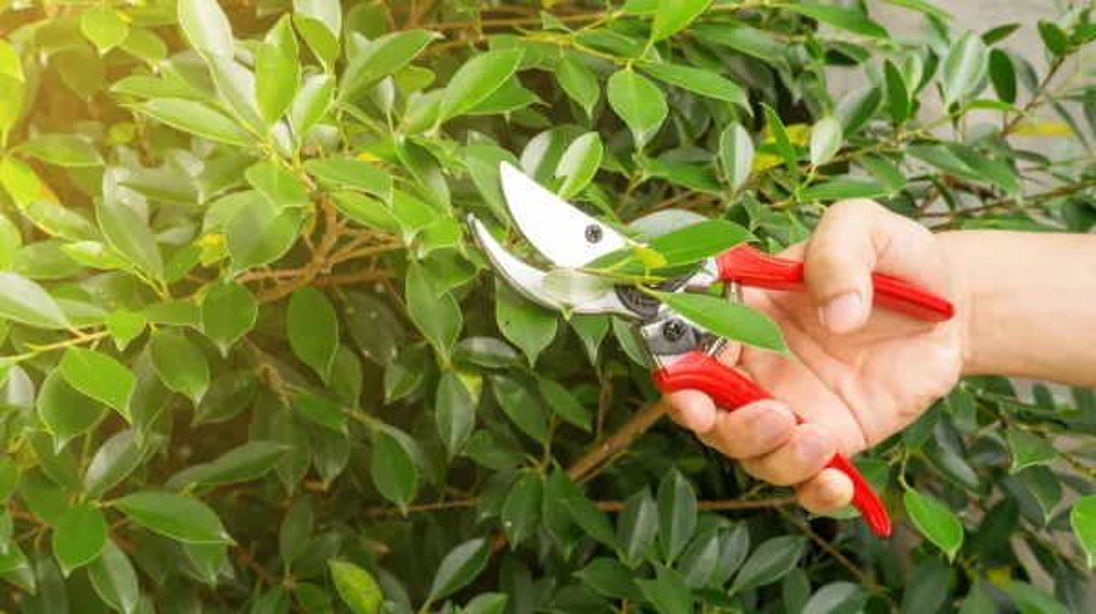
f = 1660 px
How far does the camera sit from the red rubber grip at pixel 748,393? I need it in mm.
683 millimeters.
I'm about to grab the pruning shears at pixel 654,317. How wide is it? I need it in mm.
58 millimeters.
Along the viewing direction, how far away is the green leaf at pixel 727,320? I need it in mm.
589 millimeters.
Judging by the image, how wide do you think the red rubber grip at pixel 748,393 is? I need it in mm.
17 millimeters.
